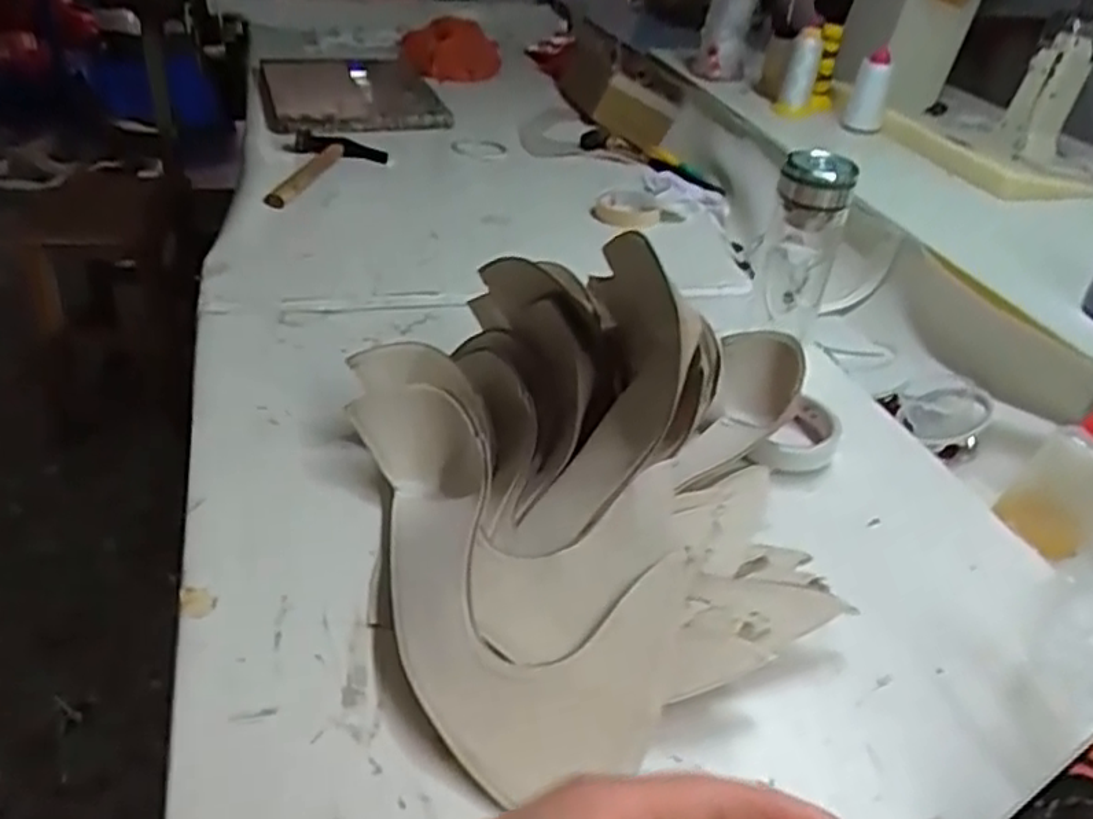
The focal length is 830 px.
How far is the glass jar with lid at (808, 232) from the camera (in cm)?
79.7
